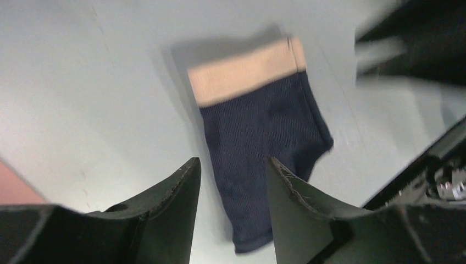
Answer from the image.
- Grasp planning: width of the beige waistband (meters)? A rough figure will do.
- Around 0.04 m.
- Is the beige waistband nearer the camera than the navy cloth seen at (267, 124), or is it the reverse?
- The beige waistband.
